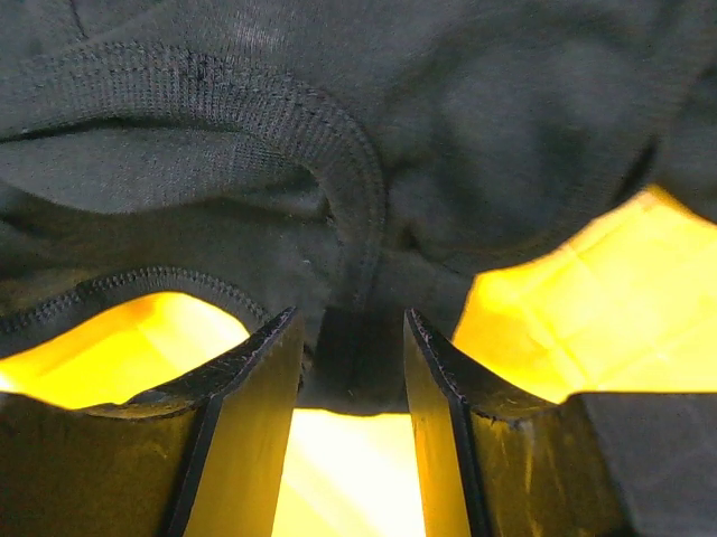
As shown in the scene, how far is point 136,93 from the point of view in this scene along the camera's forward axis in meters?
0.11

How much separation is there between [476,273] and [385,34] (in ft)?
0.29

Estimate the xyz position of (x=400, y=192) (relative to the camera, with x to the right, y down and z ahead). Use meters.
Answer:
(0.010, -0.022, 0.135)

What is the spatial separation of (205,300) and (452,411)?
143 mm

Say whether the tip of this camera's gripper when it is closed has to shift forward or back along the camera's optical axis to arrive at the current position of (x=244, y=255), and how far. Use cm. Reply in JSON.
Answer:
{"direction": "forward", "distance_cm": 2.7}

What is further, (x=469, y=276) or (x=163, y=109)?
(x=469, y=276)

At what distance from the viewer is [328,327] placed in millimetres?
168

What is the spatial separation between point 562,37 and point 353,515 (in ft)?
0.71

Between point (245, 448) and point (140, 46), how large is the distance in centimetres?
9.5

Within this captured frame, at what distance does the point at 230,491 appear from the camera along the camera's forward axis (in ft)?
0.25

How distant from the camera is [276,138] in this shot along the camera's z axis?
0.365 ft

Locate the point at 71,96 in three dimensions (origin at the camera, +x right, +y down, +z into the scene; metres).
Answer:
(-0.073, -0.042, 0.107)

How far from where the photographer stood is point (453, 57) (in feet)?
0.36

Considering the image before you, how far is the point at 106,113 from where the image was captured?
0.356 feet

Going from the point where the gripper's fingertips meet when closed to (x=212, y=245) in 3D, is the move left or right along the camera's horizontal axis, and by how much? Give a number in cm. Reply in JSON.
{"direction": "left", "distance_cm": 5.6}

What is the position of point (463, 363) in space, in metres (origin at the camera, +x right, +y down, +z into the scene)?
(0.021, 0.021, 0.096)

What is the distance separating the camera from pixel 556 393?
184 millimetres

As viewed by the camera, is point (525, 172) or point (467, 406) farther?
point (525, 172)

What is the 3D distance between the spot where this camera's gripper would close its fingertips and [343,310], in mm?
16

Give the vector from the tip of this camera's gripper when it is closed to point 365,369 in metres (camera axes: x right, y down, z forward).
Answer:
(0.005, 0.022, 0.021)

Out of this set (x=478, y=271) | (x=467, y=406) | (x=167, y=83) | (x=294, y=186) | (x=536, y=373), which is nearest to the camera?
(x=467, y=406)

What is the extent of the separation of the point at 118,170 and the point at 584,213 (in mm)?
129

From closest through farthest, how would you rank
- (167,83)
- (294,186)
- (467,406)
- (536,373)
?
(467,406) < (167,83) < (294,186) < (536,373)

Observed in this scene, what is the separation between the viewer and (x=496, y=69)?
11.4 cm

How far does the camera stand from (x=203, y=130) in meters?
0.12

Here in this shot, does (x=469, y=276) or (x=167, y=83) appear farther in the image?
(x=469, y=276)

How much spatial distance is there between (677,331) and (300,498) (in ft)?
0.61
